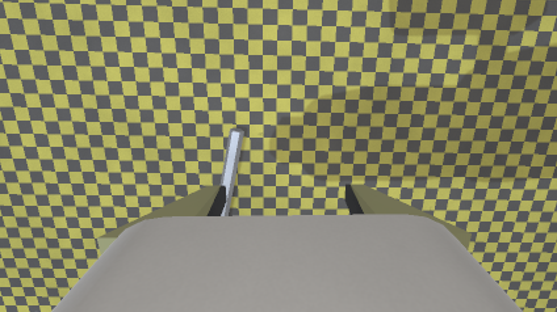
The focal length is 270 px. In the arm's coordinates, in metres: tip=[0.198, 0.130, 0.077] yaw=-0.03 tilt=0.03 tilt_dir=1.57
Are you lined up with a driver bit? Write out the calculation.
Driver bit: pixel (231, 164)
Going straight down, the gripper lands at: (285, 154)
Error right in the image ≈ -0.035 m
Error up in the image ≈ -0.004 m
Image right, in the arm's axes = (cos(yaw), sin(yaw)) = (cos(-0.03), sin(-0.03)) = (1.000, -0.030)
Image up, in the arm's axes = (-sin(yaw), cos(yaw)) = (0.030, 1.000)
Move = error right × image right + error up × image up = -0.035 × (1.000, -0.030) + (-0.004) × (0.030, 1.000) = (-0.035, -0.003) m
Goal = tip + move = (0.198, 0.130) + (-0.035, -0.003) = (0.163, 0.127) m
Length of the move = √((-0.035)² + (-0.003)²) = 0.035 m
Lined up (within 0.02 m)? 0.035 ≥ 0.02, so no
